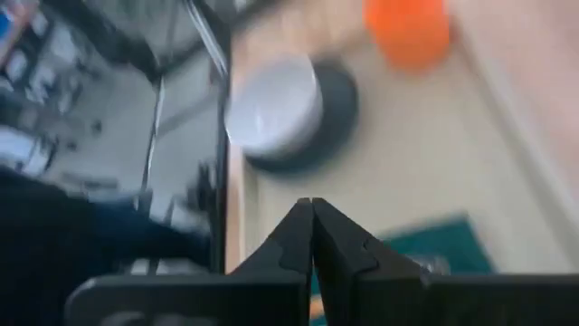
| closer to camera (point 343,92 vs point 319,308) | point 319,308 |
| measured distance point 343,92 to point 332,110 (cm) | 3 |
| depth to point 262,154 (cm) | 41 |
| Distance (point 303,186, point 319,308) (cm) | 15 |
